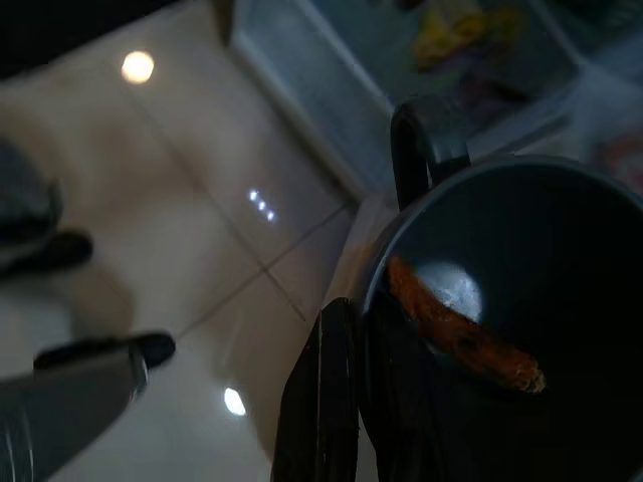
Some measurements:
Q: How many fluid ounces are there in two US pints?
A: There are 32 US fluid ounces in two US pints.
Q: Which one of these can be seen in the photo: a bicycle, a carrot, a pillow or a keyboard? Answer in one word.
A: Carrot
Q: The spot at (402, 410) or the dark mug seen at (522, 332): which one is farther away from the camera?
A: The dark mug seen at (522, 332)
Q: Does the spot at (248, 257) lie beyond 100 cm of the camera? Write 1 for yes and 0 for no.
A: 0
Q: Estimate the depth separation of the spot at (199, 21) relative to the spot at (126, 363). (Unit: cm)
A: 49.0 cm
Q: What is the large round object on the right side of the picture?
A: A dark mug
Q: If I drew a straight line from the spot at (232, 310) to the dark mug seen at (522, 332), how long would it be, in cm?
A: 70.1 cm
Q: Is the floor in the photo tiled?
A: Yes, it is
